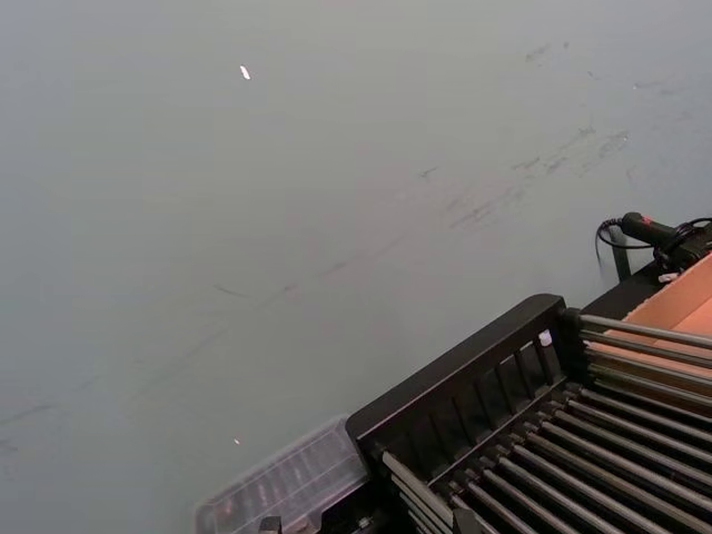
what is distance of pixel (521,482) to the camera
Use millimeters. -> 352 mm
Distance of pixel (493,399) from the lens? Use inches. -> 16.2 in
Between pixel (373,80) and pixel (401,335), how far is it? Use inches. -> 10.5 in
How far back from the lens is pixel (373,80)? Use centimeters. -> 39.1 cm
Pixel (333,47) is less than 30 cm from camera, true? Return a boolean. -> false
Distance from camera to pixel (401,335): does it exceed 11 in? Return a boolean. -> true
